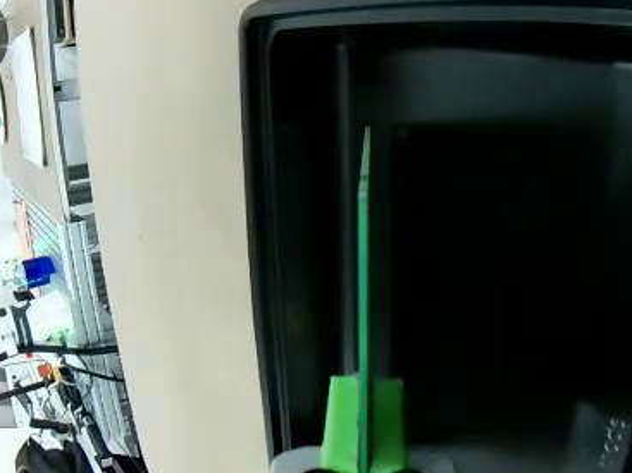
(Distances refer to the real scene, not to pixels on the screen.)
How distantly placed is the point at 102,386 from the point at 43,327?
0.703 feet

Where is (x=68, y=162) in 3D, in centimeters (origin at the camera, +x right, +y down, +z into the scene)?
(-55.9, -16.6, 130.5)

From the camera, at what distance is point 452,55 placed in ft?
0.499

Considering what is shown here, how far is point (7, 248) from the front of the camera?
2.065 meters

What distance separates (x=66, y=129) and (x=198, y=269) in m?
1.115

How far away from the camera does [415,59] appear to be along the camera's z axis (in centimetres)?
16.3

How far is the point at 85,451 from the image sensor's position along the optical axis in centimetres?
154.1

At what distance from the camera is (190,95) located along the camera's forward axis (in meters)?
0.290

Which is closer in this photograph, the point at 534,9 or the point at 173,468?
the point at 534,9

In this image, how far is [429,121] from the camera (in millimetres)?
163

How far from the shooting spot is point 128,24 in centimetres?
34.5

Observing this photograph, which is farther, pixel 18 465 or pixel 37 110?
pixel 18 465

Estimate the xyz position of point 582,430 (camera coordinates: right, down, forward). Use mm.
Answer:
(67, 49, 140)

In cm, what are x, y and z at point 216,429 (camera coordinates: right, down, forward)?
(-6.2, 11.8, 36.3)

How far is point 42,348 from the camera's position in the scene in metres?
1.389

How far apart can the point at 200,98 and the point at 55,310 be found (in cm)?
133.3

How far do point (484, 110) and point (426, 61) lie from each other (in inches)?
0.94

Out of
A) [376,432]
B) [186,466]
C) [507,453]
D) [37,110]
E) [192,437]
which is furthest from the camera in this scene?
[37,110]

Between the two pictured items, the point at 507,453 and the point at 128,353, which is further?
the point at 128,353

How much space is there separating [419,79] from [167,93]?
0.185m

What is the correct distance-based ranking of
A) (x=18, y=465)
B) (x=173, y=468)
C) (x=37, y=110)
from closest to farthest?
(x=173, y=468) → (x=37, y=110) → (x=18, y=465)

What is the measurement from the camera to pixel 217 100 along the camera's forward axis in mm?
267

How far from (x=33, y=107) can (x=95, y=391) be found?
0.732 m
